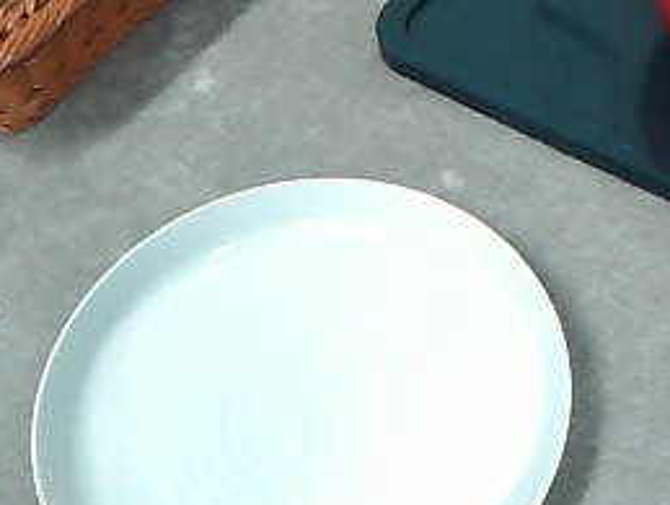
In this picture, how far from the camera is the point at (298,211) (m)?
It's about 0.448 m away.
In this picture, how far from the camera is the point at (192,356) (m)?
It's about 0.424 m away.
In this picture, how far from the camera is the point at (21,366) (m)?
It's about 0.443 m away.
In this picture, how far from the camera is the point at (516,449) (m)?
It's about 0.378 m away.
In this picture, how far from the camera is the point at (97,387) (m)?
It's about 0.418 m away.
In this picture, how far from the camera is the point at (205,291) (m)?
It's about 0.440 m away.
